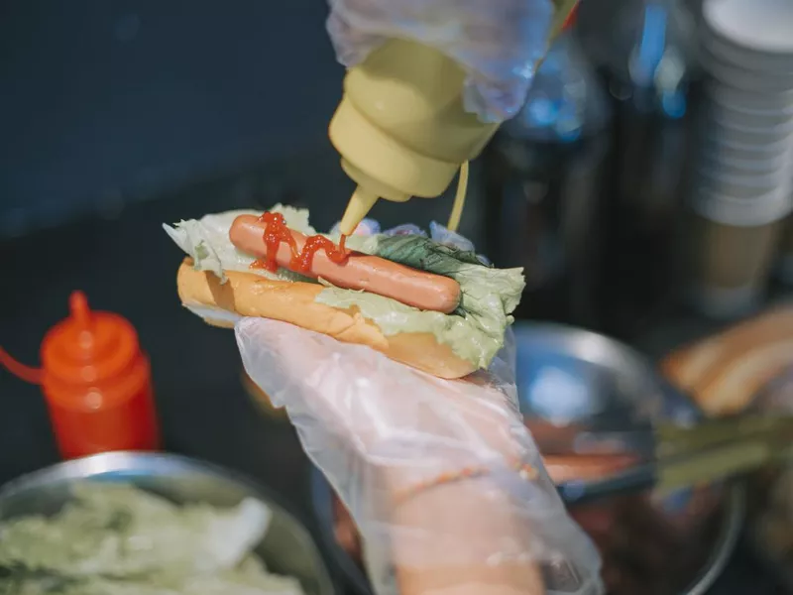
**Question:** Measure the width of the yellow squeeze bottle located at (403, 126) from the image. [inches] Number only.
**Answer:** 2.5

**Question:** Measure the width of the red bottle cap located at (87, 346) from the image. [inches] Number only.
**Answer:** 2.4

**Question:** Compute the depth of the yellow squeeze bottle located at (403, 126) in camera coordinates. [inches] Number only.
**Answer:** 23.2

